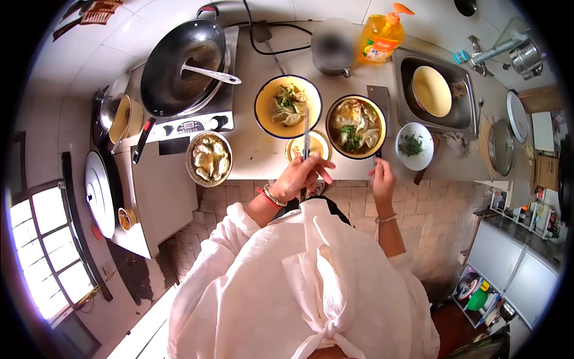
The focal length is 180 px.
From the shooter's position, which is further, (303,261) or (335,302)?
(303,261)

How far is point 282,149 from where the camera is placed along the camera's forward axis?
578 millimetres

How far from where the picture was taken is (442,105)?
52.7 centimetres

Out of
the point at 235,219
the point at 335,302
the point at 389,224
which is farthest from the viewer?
the point at 389,224

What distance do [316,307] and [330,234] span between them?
0.115m

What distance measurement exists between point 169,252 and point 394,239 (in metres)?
1.941

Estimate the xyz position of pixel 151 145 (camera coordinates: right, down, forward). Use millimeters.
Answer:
(-823, -203, 823)

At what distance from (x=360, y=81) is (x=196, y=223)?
169.3 centimetres

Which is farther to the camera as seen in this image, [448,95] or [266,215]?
[448,95]

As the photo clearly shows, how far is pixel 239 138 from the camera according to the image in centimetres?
58.5

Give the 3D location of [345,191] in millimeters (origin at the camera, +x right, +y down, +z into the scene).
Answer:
(384, 76, 1306)

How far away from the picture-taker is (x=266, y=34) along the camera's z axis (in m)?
0.504

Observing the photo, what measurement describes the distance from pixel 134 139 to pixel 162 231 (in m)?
0.537

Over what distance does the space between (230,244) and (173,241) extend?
1.712 m

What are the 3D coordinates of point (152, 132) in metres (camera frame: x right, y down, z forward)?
(-0.621, -0.213, 0.623)

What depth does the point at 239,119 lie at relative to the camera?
0.576m

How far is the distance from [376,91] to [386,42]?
0.191 m

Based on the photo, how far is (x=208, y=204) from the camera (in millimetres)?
1458

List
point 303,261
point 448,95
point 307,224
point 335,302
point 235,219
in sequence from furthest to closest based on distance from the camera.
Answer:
point 448,95, point 235,219, point 307,224, point 303,261, point 335,302

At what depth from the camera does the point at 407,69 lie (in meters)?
0.517

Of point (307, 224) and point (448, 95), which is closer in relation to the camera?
point (307, 224)

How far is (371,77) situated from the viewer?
20.04 inches

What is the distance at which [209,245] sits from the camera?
327mm
